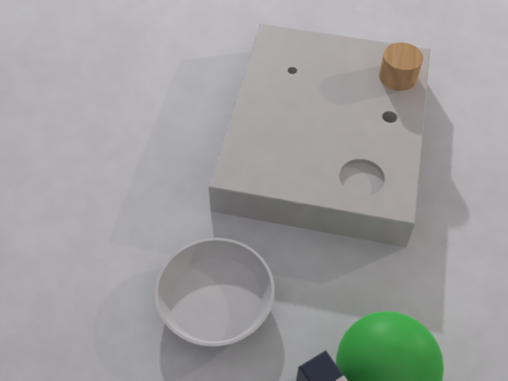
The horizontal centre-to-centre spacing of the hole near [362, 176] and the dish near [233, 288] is 9.0 centimetres.
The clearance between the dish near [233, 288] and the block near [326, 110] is 2.1 centimetres.
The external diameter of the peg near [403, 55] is 2.1 centimetres.
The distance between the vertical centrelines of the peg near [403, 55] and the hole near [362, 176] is 7.3 centimetres.
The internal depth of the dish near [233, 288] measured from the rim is 0.9 centimetres.
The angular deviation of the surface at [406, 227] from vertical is 0°.
